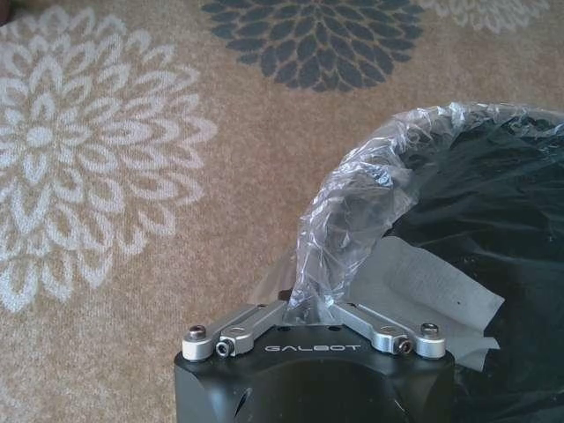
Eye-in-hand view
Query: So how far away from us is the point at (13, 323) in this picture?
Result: 37.6 centimetres
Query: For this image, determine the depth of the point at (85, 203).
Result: 42.8 centimetres
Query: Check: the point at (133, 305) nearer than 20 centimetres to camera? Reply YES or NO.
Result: NO
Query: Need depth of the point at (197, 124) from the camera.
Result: 48.2 centimetres
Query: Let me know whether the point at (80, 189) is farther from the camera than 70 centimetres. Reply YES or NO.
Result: NO
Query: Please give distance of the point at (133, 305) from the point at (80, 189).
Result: 16.3 centimetres
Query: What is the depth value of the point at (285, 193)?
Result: 46.4 centimetres
